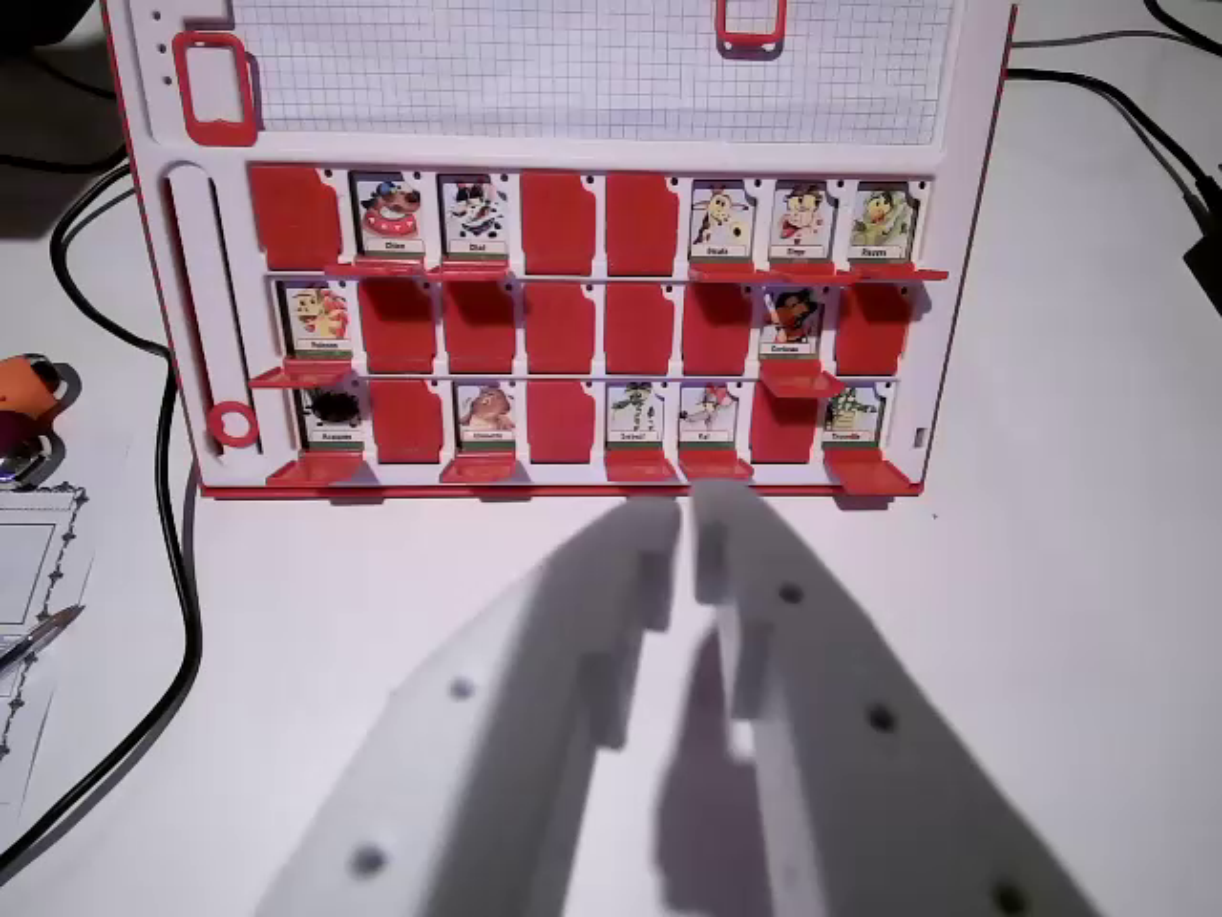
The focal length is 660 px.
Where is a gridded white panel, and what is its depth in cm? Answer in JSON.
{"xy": [592, 67], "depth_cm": 23.3}
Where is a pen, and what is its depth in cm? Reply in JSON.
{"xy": [39, 637], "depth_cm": 25.2}
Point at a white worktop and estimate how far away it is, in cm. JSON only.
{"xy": [1070, 575], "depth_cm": 28.3}
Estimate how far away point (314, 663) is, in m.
0.25
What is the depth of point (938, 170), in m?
0.25
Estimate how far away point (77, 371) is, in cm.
31.2
